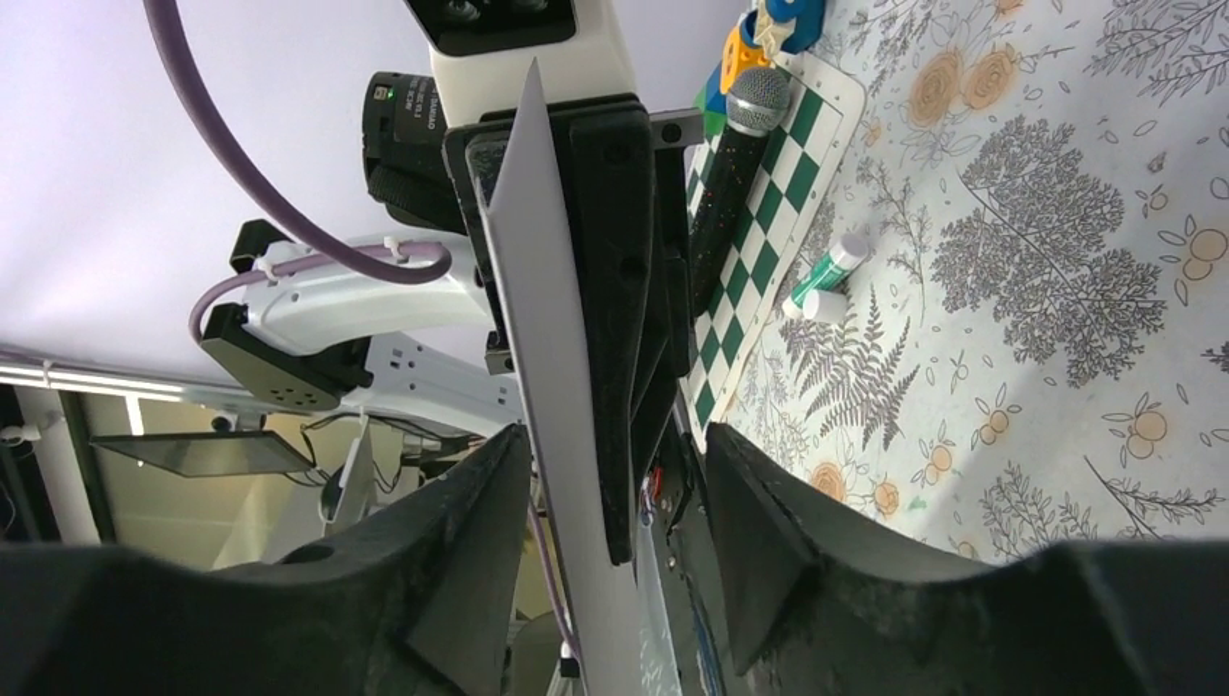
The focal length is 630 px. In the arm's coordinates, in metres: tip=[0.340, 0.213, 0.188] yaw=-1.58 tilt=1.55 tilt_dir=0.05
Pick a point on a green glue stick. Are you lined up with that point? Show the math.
Green glue stick: at (847, 254)
Where the gripper would land if it went straight down: (1196, 511)
Offset right in the picture ≈ -0.090 m
Offset up in the picture ≈ 0.193 m
Picture right, in the arm's axes = (cos(yaw), sin(yaw)) = (cos(-1.58), sin(-1.58)) = (-0.009, -1.000)
Picture up, in the arm's axes = (-sin(yaw), cos(yaw)) = (1.000, -0.009)
Move = offset right * picture right + offset up * picture up = -0.090 * (-0.009, -1.000) + 0.193 * (1.000, -0.009) = (0.194, 0.088) m
Target = tip + move = (0.340, 0.213) + (0.194, 0.088) = (0.534, 0.301) m
Distance to move = sqrt(0.194^2 + 0.088^2) = 0.213 m
Lined up (within 0.02 m)? 0.213 >= 0.02, so no
